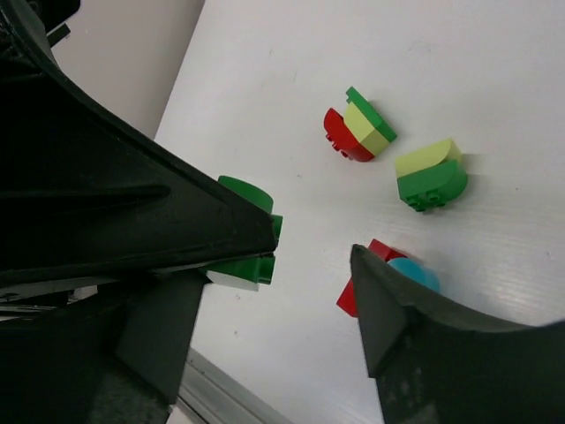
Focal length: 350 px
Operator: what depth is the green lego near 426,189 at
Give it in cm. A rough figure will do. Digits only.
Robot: 26
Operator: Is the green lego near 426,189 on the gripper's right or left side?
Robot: right
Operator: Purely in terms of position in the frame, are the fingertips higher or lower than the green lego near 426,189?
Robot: lower
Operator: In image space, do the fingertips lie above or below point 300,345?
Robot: above
